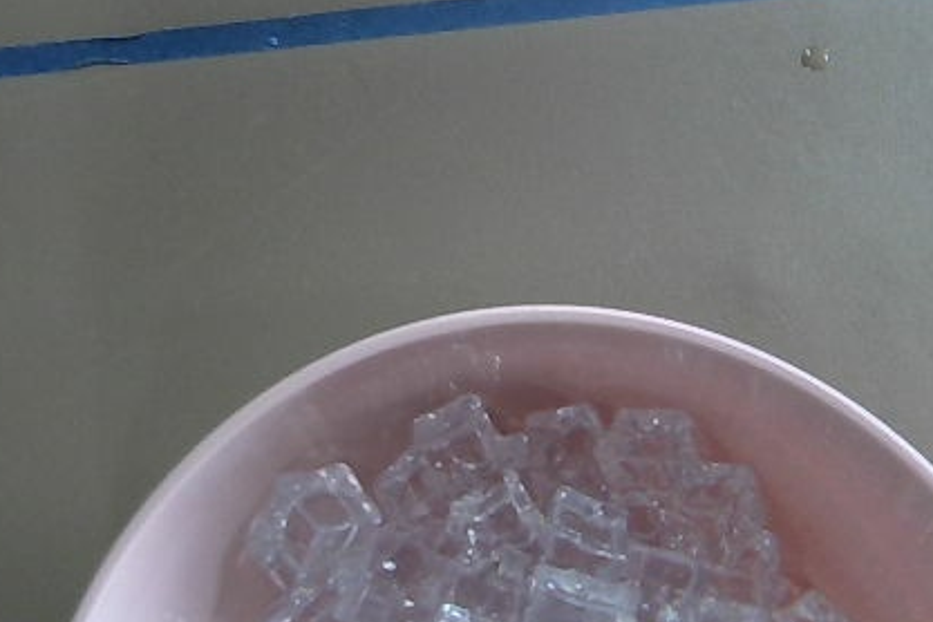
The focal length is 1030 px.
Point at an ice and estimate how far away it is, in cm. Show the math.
Position in the image: (318, 511)
Edge pixels: (262, 566), (354, 474)
Size in pixels = sqrt((354 - 262)^2 + (566 - 474)^2) = 130 px
True size: about 3.2 cm
Depth = focal length * true size / size in pixels = 1030 * 3.2 / 130 = 25.4 cm
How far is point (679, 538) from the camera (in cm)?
25.5
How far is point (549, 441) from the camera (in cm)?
26.2
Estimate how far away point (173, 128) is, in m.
0.321
